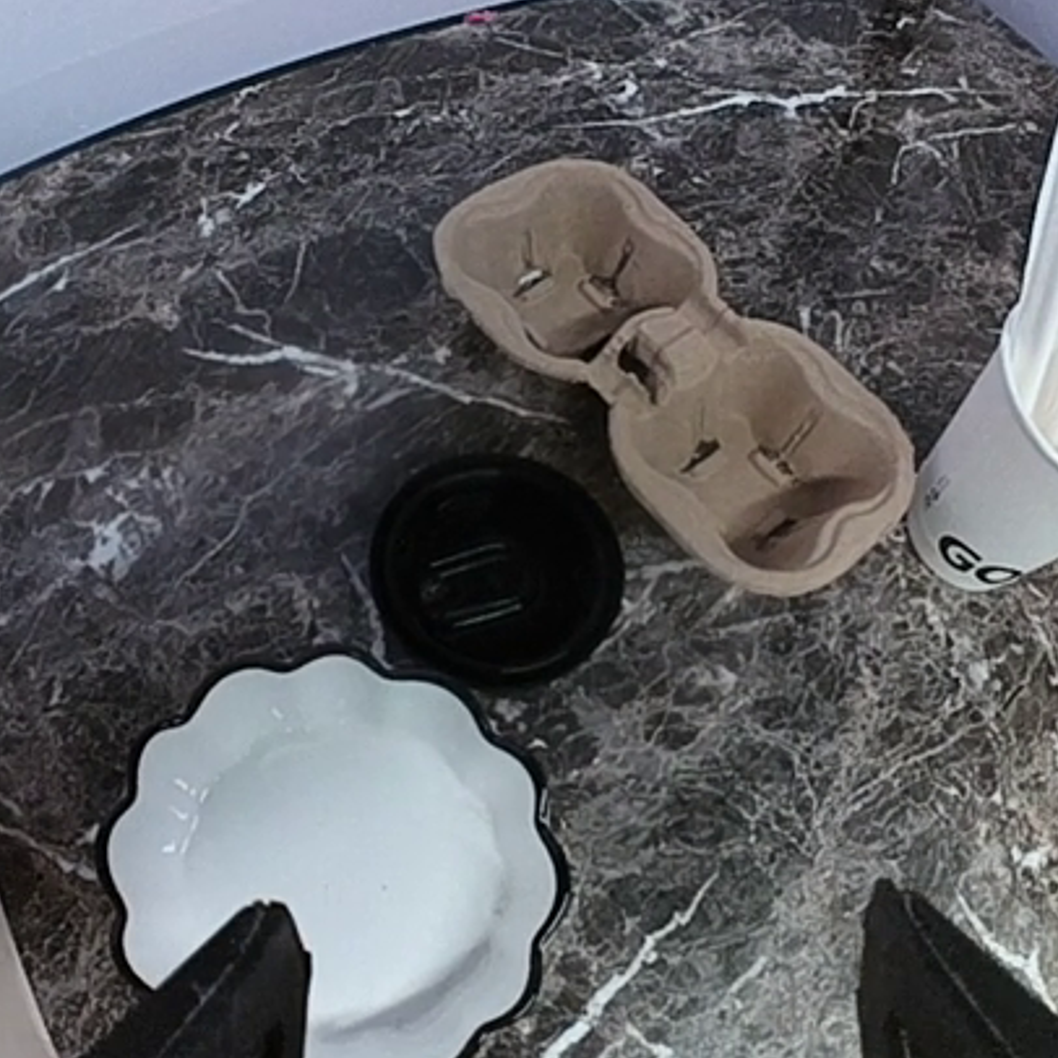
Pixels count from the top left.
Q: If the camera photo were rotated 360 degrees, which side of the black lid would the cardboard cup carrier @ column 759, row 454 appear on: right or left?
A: right
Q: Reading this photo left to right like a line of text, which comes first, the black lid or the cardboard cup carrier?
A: the black lid
